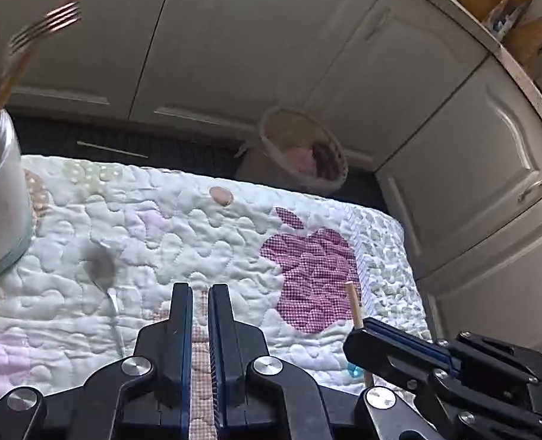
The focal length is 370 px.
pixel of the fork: x=44, y=26
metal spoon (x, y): x=107, y=290
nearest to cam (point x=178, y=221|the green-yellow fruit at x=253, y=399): Can't see any green-yellow fruit
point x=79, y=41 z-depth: 68.5 centimetres
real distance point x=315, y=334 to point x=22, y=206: 28.5 centimetres
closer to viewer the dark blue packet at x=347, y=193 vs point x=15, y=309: Not in this picture
